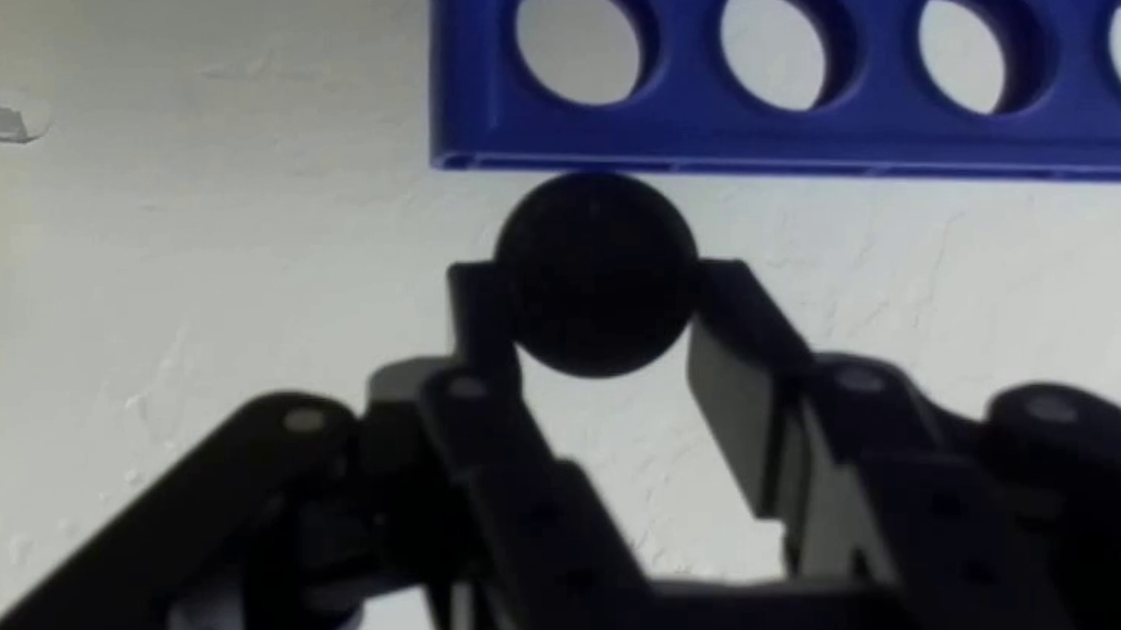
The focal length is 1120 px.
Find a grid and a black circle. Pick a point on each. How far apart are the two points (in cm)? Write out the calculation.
Grid: at (687, 130), depth ≈ 18.0 cm
Black circle: at (594, 274), depth ≈ 16.7 cm
Difference in the image plane ≈ 2.8 cm
Depth difference = 18.0 - 16.7 = 1.3 cm
Straight-line distance = √(difference in the image plane² + depth difference²) = √(2.8² + 1.3²) = 3.1 cm
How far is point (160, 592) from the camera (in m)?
0.09
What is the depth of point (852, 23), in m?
0.19
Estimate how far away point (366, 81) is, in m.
0.28
